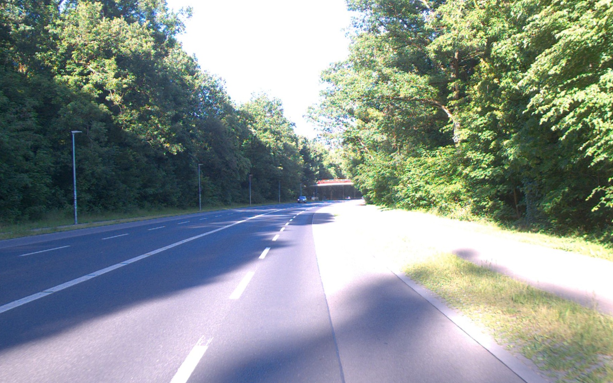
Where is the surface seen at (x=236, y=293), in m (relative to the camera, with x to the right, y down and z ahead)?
(-1.11, 1.55, 9.43)

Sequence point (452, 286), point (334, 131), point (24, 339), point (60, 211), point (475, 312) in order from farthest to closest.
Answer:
point (334, 131) → point (60, 211) → point (452, 286) → point (475, 312) → point (24, 339)

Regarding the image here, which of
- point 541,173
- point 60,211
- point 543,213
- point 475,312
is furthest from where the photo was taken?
point 60,211

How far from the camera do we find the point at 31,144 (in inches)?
1267

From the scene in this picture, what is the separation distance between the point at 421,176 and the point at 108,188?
980 inches

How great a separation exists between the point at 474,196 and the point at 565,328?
28406mm

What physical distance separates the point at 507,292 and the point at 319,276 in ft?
12.6

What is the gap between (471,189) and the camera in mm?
33987

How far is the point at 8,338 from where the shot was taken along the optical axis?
21.1 ft

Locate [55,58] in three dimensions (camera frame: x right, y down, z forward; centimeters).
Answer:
(-1732, -878, 4103)

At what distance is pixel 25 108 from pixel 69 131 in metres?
4.87

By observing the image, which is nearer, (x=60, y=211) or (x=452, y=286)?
(x=452, y=286)

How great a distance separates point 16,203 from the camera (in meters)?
32.1

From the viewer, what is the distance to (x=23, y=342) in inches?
247

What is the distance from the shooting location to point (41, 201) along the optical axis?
115 feet

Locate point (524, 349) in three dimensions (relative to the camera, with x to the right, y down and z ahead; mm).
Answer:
(2262, 1564, 6099)

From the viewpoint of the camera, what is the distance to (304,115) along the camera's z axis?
7843 centimetres

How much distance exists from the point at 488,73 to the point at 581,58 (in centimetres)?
1295

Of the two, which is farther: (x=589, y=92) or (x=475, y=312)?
(x=589, y=92)

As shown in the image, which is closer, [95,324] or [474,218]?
[95,324]

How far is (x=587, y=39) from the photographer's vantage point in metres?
11.9

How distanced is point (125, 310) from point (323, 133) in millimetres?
66522

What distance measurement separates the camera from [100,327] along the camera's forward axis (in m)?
6.97
